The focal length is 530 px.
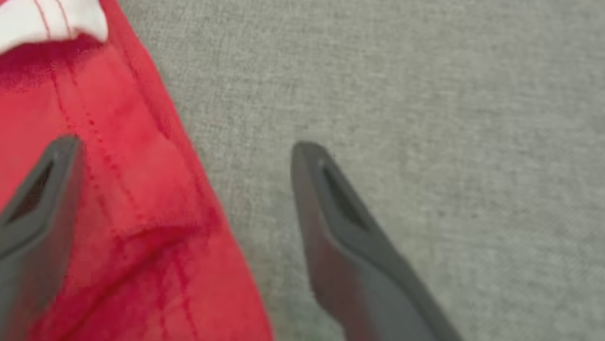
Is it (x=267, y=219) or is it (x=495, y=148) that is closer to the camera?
(x=267, y=219)

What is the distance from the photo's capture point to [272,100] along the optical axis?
0.159 metres

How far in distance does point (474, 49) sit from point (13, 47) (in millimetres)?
141

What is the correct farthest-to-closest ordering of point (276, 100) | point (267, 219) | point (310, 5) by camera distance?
point (310, 5), point (276, 100), point (267, 219)

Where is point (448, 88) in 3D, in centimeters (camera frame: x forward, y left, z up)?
(16.9, -4.3, 2.5)

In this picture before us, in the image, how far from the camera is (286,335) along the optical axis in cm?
12.4

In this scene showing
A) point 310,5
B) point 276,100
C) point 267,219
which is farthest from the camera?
point 310,5

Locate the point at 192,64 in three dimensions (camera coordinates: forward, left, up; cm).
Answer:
(16.2, 3.5, 3.4)

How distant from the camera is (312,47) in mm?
172

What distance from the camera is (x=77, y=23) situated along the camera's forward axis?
0.440 feet

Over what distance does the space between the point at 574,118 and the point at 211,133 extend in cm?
10.5

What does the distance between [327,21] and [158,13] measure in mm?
57

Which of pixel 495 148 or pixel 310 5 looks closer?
pixel 495 148

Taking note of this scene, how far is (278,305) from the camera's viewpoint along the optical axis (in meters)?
0.126

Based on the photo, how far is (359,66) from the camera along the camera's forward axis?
170mm

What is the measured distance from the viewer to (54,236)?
83mm

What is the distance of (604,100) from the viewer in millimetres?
176

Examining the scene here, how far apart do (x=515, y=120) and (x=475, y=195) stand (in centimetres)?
3.1

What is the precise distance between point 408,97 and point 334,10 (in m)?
0.041

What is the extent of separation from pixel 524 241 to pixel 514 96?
0.047 meters

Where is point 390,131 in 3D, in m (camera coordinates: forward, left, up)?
(0.159, -0.024, 0.012)

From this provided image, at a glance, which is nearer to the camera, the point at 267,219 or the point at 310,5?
the point at 267,219

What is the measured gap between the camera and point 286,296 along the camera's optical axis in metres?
0.128
